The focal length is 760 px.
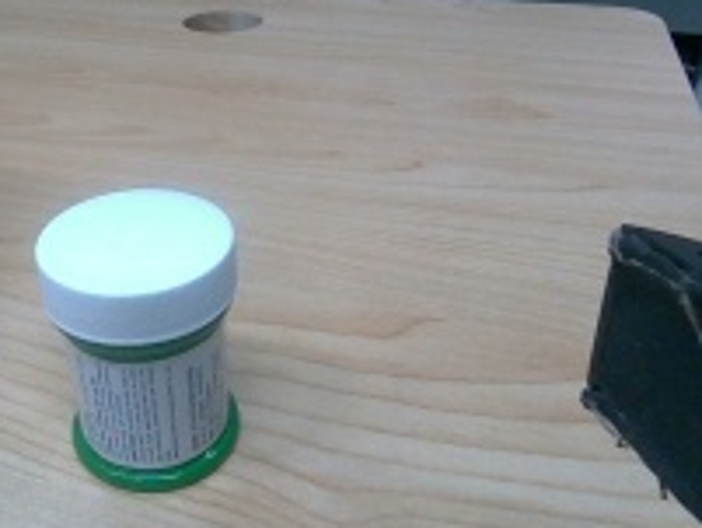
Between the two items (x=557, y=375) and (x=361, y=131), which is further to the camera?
(x=361, y=131)

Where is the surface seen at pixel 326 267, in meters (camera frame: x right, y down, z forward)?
(-0.009, 0.001, 0.241)

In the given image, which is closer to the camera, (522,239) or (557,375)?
(557,375)

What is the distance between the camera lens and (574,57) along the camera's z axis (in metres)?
0.420

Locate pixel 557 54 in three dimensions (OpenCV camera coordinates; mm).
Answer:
(107, -112, 423)

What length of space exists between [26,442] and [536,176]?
210 millimetres

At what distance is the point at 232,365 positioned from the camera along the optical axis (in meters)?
0.201

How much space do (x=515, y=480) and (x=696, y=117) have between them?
241 mm

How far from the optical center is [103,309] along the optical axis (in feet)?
0.445

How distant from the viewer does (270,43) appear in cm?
42.2

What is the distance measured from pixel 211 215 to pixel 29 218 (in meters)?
0.130

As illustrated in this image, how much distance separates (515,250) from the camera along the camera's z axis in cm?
25.8

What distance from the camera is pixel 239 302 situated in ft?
0.732

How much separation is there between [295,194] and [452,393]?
11.0 cm

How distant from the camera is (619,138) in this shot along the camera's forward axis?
0.336 m

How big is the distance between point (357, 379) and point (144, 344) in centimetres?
7.3

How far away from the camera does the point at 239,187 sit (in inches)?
11.15

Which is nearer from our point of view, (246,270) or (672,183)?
(246,270)

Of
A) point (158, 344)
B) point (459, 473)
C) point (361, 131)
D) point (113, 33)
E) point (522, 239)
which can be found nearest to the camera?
point (158, 344)

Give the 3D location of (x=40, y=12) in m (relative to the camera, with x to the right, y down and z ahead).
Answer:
(-0.203, -0.166, 0.466)

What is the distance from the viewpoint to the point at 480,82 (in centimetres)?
38.3

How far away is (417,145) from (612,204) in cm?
7.7

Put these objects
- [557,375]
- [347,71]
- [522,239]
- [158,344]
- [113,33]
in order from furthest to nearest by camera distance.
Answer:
1. [113,33]
2. [347,71]
3. [522,239]
4. [557,375]
5. [158,344]
